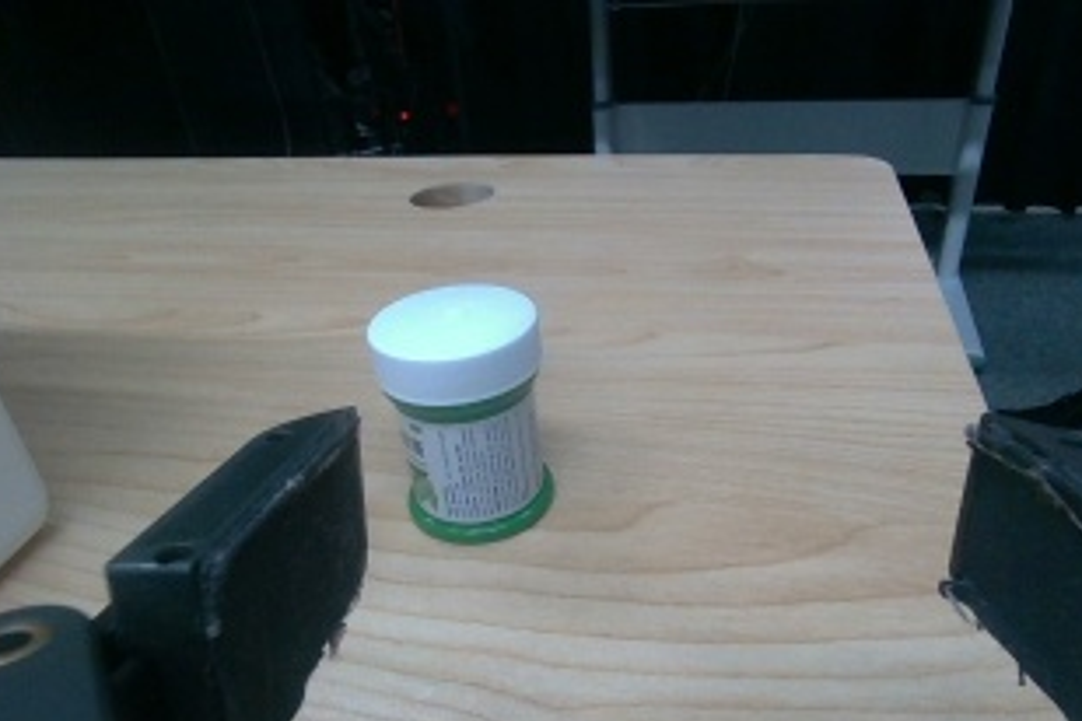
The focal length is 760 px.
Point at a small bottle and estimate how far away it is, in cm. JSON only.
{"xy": [453, 337], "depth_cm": 17.0}
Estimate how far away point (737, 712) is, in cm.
14.8
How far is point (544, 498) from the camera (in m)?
0.20
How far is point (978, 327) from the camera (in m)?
1.60
